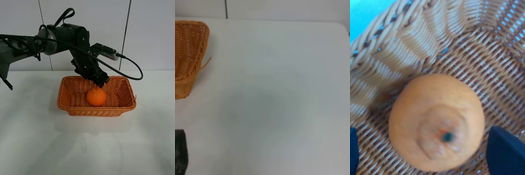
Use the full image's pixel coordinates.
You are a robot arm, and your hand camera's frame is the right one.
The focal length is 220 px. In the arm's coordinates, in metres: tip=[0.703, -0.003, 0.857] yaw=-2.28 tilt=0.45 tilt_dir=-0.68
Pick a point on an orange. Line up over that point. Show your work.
Orange: pixel (437, 122)
Where the gripper would land: (422, 134)
Error right in the image ≈ 0.011 m
Error up in the image ≈ 0.009 m
Image right, in the arm's axes = (cos(yaw), sin(yaw)) = (cos(-2.28), sin(-2.28)) = (-0.651, -0.759)
Image up, in the arm's axes = (-sin(yaw), cos(yaw)) = (0.759, -0.651)
Move = error right · image right + error up · image up = 0.011 · (-0.651, -0.759) + 0.009 · (0.759, -0.651) = (0.000, -0.014) m
Goal = tip + move = (0.703, -0.003) + (0.000, -0.014) = (0.703, -0.017) m
Length of the move = √(0.000² + (-0.014)²) = 0.014 m
Already lined up (within 0.02 m)? 0.014 < 0.02, so yes
